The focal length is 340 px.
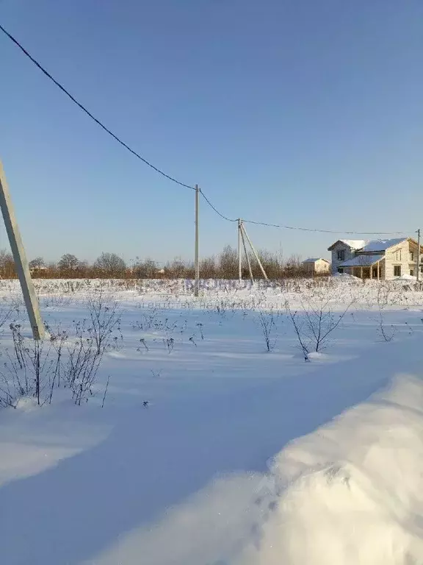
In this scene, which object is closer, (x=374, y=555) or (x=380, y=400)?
(x=374, y=555)

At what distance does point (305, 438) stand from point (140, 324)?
523 cm

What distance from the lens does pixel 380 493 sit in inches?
68.8

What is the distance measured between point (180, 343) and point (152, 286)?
1608cm

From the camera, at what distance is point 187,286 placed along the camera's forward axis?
835 inches

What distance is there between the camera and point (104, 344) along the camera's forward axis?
4926 mm

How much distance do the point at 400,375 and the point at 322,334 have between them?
2808 millimetres

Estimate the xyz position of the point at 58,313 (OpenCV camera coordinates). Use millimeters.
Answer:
(-4088, 814, 9109)

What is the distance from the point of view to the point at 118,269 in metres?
46.4

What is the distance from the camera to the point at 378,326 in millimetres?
6852

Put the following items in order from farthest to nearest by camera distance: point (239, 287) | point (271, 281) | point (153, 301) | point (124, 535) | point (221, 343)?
1. point (271, 281)
2. point (239, 287)
3. point (153, 301)
4. point (221, 343)
5. point (124, 535)

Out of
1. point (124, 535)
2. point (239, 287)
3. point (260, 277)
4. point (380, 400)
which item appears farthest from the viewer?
point (260, 277)

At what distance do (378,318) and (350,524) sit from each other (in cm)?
735

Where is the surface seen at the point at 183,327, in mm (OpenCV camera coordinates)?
(-566, 890, 6832)

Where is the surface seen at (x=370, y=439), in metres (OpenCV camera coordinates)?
(0.97, 0.96, 2.09)

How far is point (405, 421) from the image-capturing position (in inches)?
94.0

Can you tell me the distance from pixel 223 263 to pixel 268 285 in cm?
2400

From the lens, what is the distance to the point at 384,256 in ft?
121

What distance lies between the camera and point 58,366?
11.0ft

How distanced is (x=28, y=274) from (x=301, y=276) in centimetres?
3160

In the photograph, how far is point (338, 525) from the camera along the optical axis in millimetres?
1475

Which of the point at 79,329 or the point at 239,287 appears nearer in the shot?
the point at 79,329
